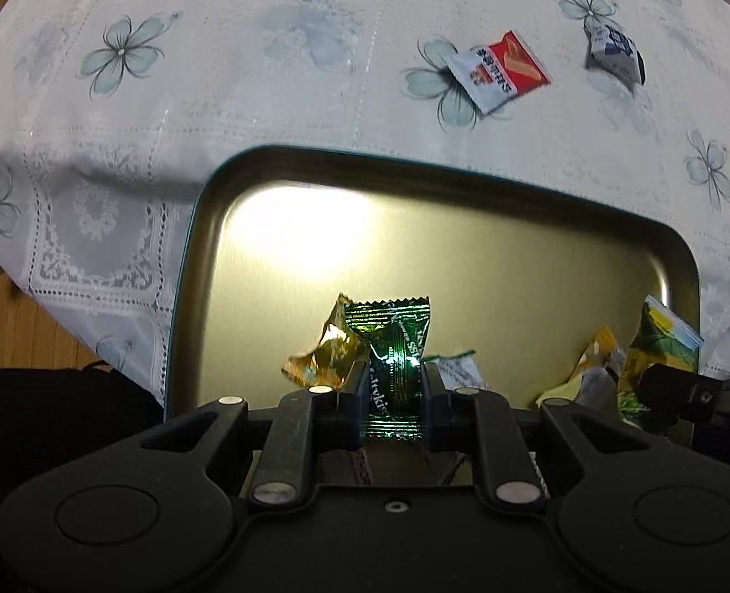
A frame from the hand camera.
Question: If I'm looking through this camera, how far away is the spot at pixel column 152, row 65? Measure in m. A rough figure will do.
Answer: 0.23

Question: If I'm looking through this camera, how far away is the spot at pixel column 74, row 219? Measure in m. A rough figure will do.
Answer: 0.25

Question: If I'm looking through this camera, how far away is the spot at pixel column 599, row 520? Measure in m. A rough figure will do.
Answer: 0.05

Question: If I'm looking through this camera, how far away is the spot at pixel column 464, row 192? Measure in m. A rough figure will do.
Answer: 0.22

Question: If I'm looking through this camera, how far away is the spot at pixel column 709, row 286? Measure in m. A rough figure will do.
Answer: 0.25

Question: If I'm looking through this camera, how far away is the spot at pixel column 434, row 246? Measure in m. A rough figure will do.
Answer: 0.23

